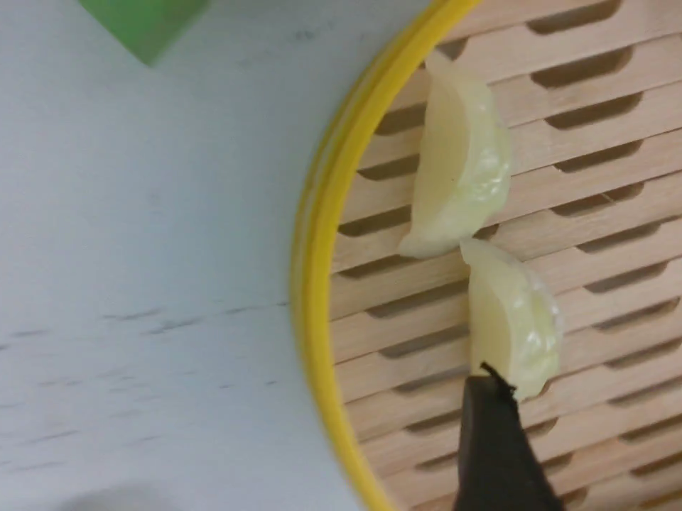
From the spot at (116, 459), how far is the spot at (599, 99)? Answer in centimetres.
20.9 centimetres

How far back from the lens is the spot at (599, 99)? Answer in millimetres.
201 millimetres

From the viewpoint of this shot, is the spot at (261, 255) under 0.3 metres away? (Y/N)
Y

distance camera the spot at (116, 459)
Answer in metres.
0.239 metres

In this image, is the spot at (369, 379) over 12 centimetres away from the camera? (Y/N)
Y

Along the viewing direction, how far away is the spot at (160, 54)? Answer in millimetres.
215 millimetres

